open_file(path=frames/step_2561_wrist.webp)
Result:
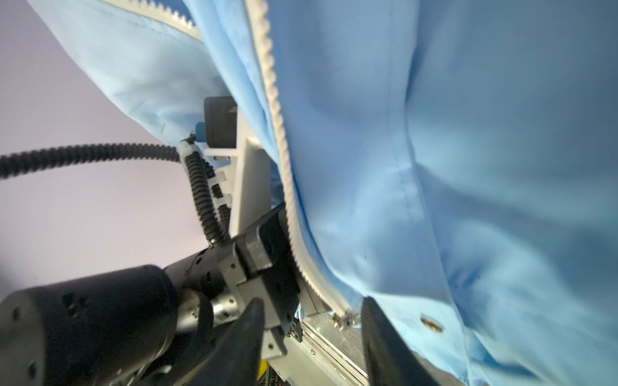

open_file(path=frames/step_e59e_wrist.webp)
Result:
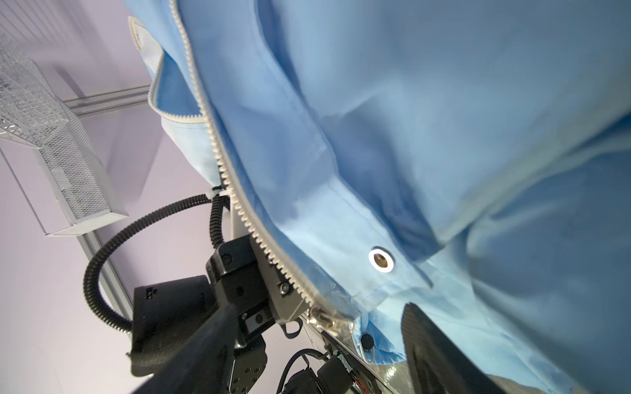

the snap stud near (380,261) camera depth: 4.0 inches
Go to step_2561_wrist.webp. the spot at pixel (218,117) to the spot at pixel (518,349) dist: 7.8 inches
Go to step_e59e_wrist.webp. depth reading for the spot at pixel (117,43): 18.0 inches
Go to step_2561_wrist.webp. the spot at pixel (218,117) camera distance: 5.1 inches
